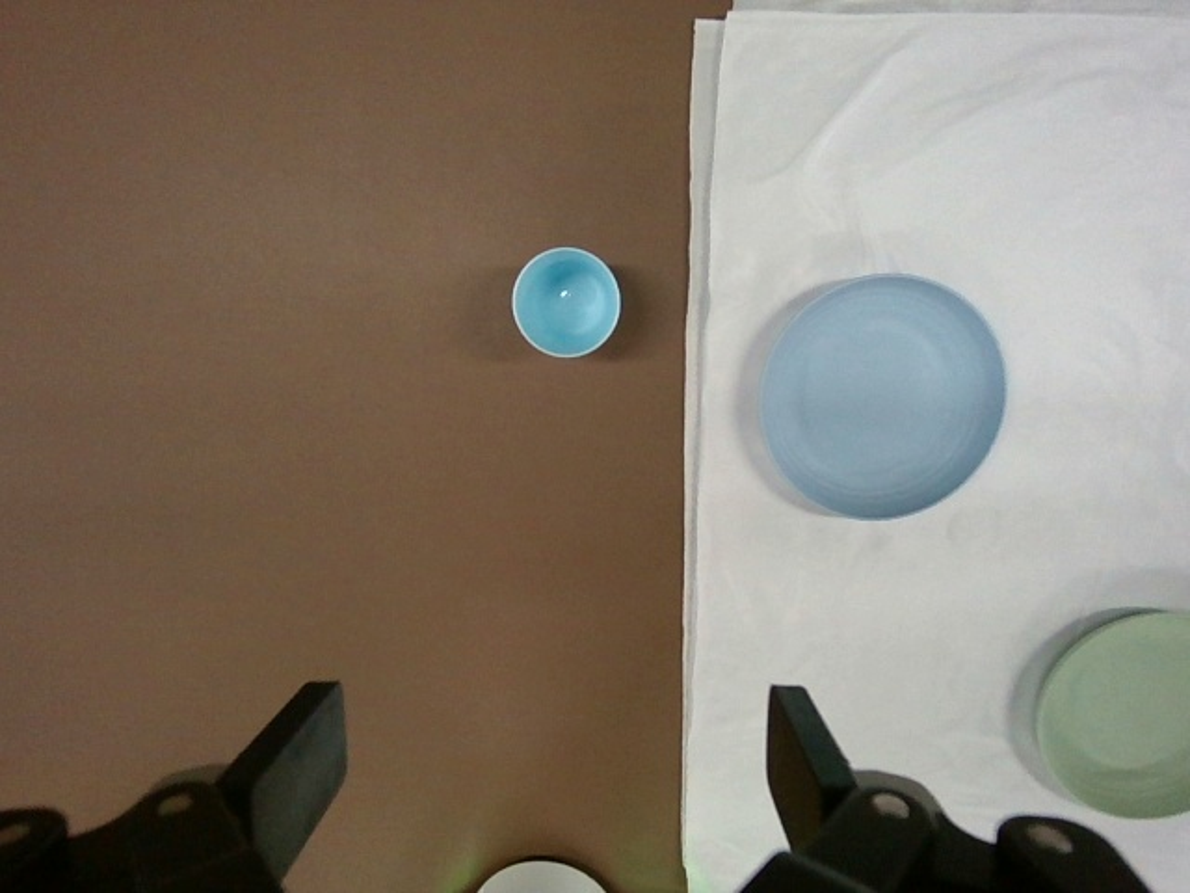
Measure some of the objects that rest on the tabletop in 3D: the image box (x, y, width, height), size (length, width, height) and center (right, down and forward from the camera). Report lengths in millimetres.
1. light blue cup: [511, 247, 110, 110], [82, 82, 24], [-22, -114, 578] mm

